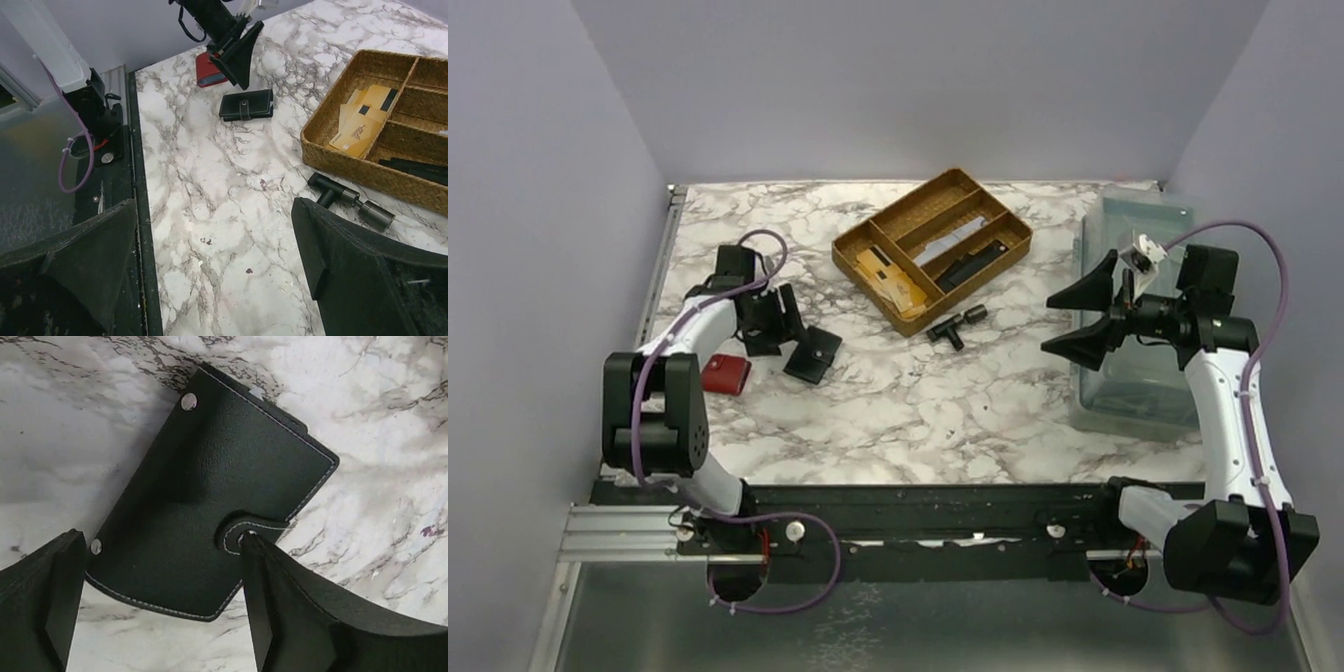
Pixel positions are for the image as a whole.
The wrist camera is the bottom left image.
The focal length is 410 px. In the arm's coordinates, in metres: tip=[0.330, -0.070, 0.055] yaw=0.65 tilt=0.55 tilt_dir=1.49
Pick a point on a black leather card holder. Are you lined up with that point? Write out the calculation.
Black leather card holder: pixel (208, 497)
Going straight down, the gripper lands at: (145, 516)
Gap right in the picture ~ 0.026 m
Gap up in the picture ~ 0.006 m
Picture right, in the arm's axes = (cos(yaw), sin(yaw)) = (cos(0.65), sin(0.65)) = (0.796, 0.605)
Picture up, in the arm's axes = (-sin(yaw), cos(yaw)) = (-0.605, 0.796)
Move = gap right * picture right + gap up * picture up = 0.026 * (0.796, 0.605) + 0.006 * (-0.605, 0.796) = (0.017, 0.021) m
New position = tip + move = (0.330, -0.070) + (0.017, 0.021) = (0.347, -0.049) m
Distance to move = sqrt(0.017**2 + 0.021**2) = 0.027 m
Lined up (within 0.02 m)? 0.027 >= 0.02, so no
